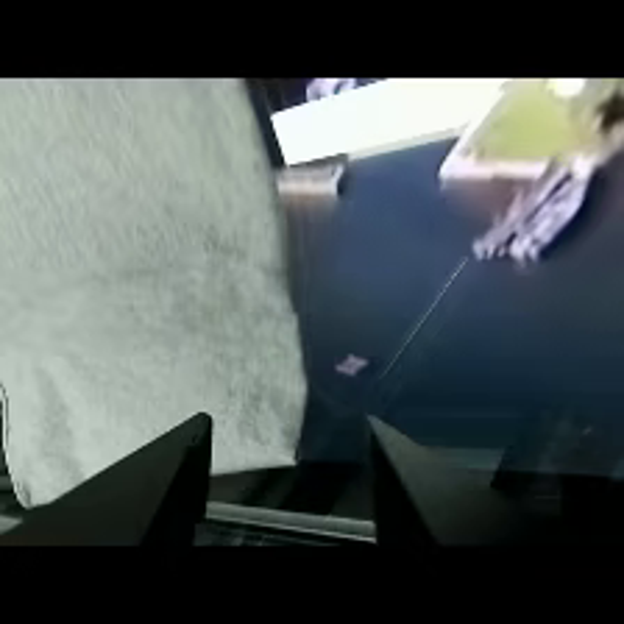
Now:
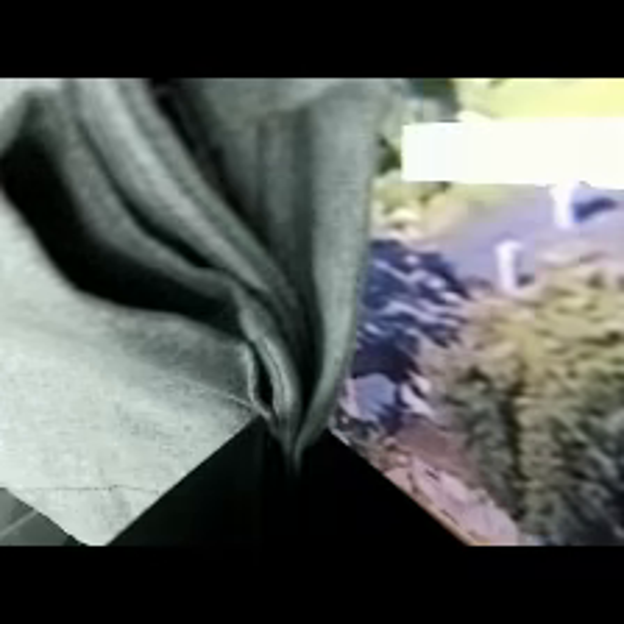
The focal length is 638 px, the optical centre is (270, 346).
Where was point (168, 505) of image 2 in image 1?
on the gripper
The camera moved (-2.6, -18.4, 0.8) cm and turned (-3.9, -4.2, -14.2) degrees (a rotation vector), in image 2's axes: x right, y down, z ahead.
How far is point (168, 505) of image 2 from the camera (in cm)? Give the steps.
In image 1: it moves with the camera, so can't triangulate
Estimated depth ≈ 11.0 cm
